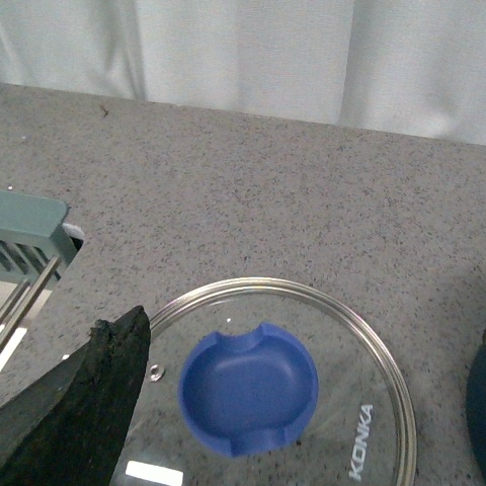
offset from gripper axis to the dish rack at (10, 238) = 21.5cm to the left and 8.2cm down.
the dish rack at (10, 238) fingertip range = 30.2cm.
